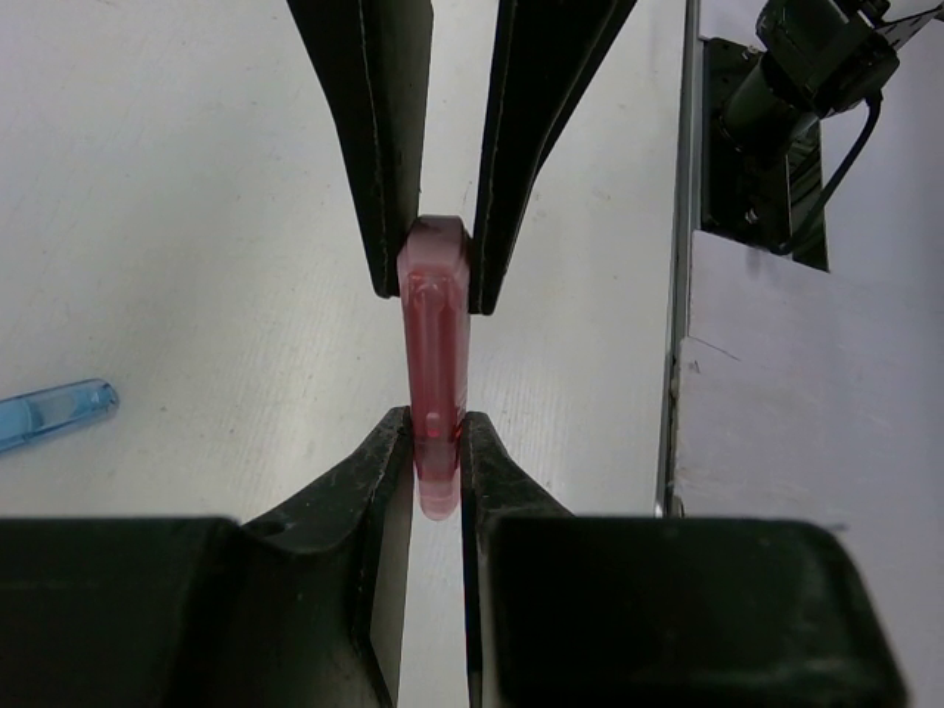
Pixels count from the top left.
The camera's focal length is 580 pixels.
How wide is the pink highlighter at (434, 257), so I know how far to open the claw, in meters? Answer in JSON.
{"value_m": 0.013}
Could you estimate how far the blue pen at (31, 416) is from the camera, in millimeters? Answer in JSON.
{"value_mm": 293}
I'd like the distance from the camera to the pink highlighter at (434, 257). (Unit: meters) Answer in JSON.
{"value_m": 0.109}
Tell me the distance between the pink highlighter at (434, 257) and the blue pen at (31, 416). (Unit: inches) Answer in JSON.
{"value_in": 11.3}
